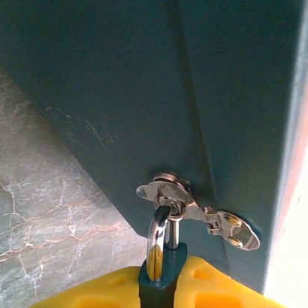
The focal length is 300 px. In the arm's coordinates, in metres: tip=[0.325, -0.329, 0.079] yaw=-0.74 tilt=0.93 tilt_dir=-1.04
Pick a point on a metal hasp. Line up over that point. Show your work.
Metal hasp: at (196, 206)
Where the gripper would land: (35, 194)
Offset right in the image ≈ 0.010 m
Offset up in the image ≈ 0.029 m (measured in the arm's xy plane; from this camera angle, the point appears below the landing spot)
Image right, in the arm's axes = (cos(yaw), sin(yaw)) = (cos(-0.74), sin(-0.74)) = (0.738, -0.674)
Image up, in the arm's axes = (-sin(yaw), cos(yaw)) = (0.674, 0.738)
Move = offset right * image right + offset up * image up = 0.010 * (0.738, -0.674) + 0.029 * (0.674, 0.738) = (0.027, 0.015) m
Goal = tip + move = (0.325, -0.329) + (0.027, 0.015) = (0.352, -0.314) m
Length of the move = sqrt(0.027^2 + 0.015^2) = 0.031 m
Lined up already (within 0.02 m)? 0.031 >= 0.02, so no
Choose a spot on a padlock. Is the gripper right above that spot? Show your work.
Padlock: at (157, 277)
Where the gripper would land: (35, 194)
Offset right in the image ≈ -0.007 m (measured in the arm's xy plane; from this camera angle, the point appears right of the landing spot)
Offset up in the image ≈ 0.018 m (measured in the arm's xy plane; from this camera angle, the point appears below the landing spot)
Image right, in the arm's axes = (cos(yaw), sin(yaw)) = (cos(-0.74), sin(-0.74)) = (0.738, -0.674)
Image up, in the arm's axes = (-sin(yaw), cos(yaw)) = (0.674, 0.738)
Move = offset right * image right + offset up * image up = -0.007 * (0.738, -0.674) + 0.018 * (0.674, 0.738) = (0.007, 0.018) m
Goal = tip + move = (0.325, -0.329) + (0.007, 0.018) = (0.332, -0.311) m
Length of the move = sqrt(0.007^2 + 0.018^2) = 0.019 m
Lined up (within 0.02 m)? 0.019 < 0.02, so yes
